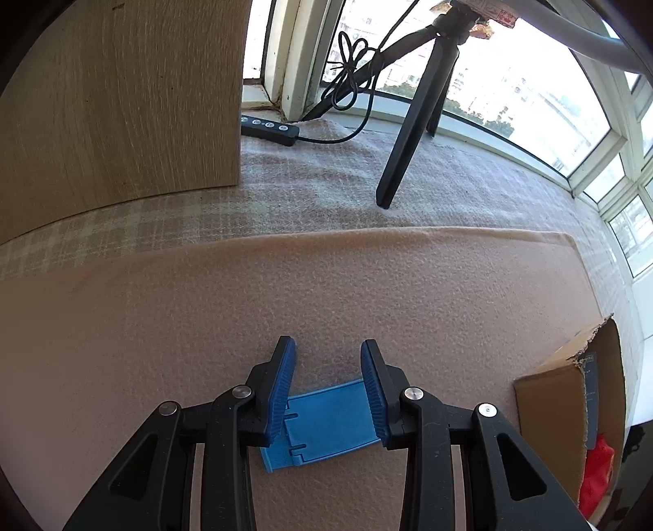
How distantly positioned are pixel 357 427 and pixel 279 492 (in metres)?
0.054

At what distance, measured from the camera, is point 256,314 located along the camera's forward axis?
5.08 inches

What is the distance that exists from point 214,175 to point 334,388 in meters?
0.157

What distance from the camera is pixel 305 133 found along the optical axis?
0.701ft

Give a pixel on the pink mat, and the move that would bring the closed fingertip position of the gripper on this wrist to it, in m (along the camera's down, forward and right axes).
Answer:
[286, 294], offset (-0.026, 0.007, -0.023)

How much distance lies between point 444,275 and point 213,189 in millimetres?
181

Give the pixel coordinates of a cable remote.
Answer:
(269, 129)

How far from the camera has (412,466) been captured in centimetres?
4.7

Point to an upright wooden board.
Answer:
[123,102]

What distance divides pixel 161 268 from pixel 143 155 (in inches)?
3.17

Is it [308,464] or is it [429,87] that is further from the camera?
[429,87]

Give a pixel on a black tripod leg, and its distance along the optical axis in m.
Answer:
(408, 123), 0.156 m

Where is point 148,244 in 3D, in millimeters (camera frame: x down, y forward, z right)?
(-22, 132, -116)

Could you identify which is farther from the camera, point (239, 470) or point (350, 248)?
point (350, 248)

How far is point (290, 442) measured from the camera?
0.328 ft

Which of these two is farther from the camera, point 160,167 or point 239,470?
point 160,167

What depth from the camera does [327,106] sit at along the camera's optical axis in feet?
0.690

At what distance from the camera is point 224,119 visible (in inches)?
4.88

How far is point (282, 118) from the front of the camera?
0.730 ft

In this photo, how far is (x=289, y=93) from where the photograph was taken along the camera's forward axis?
0.198 metres

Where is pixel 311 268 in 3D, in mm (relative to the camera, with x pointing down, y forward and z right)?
(-6, 149, -10)
